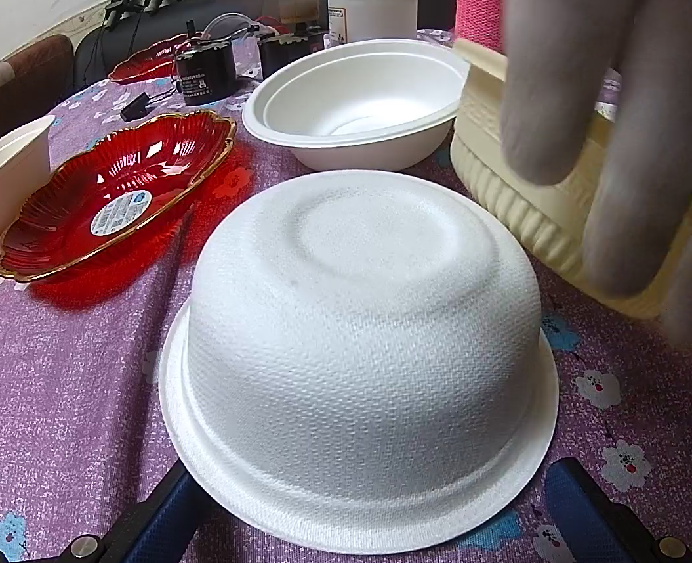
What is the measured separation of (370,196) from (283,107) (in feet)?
0.520

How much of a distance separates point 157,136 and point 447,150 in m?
0.196

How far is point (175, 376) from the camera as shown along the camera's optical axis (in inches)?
4.52

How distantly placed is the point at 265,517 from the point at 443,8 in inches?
59.13

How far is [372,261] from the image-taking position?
0.304ft

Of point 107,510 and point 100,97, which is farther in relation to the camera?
point 100,97

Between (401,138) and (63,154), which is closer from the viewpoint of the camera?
(401,138)

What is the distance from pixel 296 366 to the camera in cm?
7.8

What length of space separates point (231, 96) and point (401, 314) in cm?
35.1

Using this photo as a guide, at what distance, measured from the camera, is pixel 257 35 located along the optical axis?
32.1 cm

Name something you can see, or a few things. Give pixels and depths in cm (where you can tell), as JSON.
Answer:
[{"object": "upturned white bowl", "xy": [361, 343], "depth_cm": 7.8}, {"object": "cream ribbed bowl", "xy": [522, 199]}]

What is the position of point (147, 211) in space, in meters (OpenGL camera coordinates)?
(-0.116, 0.044, -0.213)

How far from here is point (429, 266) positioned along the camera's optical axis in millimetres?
91

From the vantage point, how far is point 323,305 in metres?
0.083

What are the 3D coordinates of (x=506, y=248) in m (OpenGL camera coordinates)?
(0.042, 0.010, -0.100)

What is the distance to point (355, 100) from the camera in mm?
253

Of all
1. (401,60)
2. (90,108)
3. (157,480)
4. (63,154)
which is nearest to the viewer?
(157,480)

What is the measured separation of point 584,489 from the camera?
0.076 m
